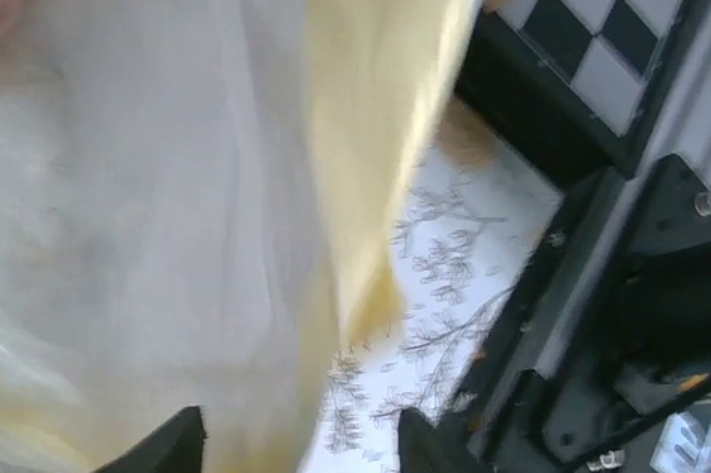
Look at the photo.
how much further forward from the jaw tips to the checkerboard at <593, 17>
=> Around 23.3 centimetres to go.
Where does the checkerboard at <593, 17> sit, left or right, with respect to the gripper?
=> That's right.
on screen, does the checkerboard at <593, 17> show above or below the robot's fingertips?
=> In the picture, the checkerboard at <593, 17> is above the robot's fingertips.
